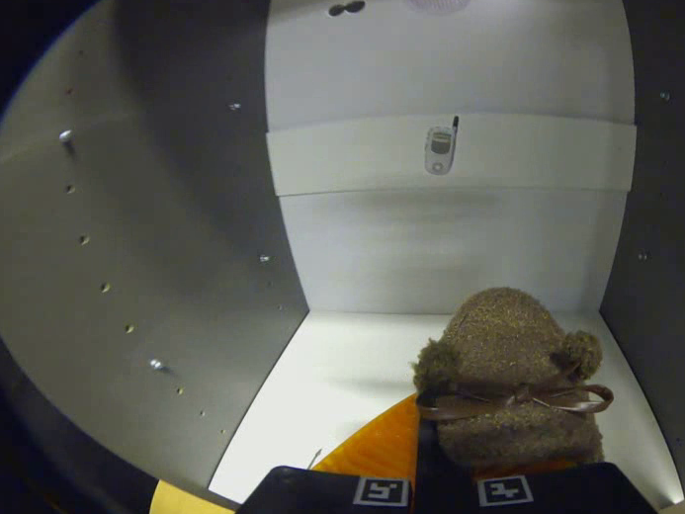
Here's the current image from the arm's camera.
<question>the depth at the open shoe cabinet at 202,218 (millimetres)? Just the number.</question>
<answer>241</answer>
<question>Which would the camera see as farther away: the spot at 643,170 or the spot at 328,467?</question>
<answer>spot at 643,170</answer>
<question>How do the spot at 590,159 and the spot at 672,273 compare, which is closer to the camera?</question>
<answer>spot at 672,273</answer>
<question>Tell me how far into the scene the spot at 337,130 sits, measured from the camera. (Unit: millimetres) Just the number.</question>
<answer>281</answer>
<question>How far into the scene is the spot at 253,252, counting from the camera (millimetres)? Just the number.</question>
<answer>307</answer>
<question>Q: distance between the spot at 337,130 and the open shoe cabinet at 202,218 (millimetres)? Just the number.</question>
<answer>148</answer>
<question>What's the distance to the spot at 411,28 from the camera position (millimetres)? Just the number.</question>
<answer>213</answer>
